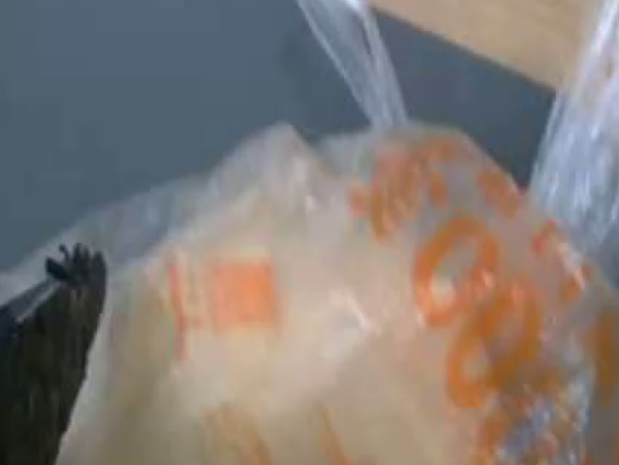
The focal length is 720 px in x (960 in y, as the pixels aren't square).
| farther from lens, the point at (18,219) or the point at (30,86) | The point at (30,86) |
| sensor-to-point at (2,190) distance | 0.193 meters |
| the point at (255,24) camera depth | 0.228 meters |
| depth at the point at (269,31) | 0.226 meters |
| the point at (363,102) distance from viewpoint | 0.201 meters |
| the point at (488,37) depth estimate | 0.219 meters |
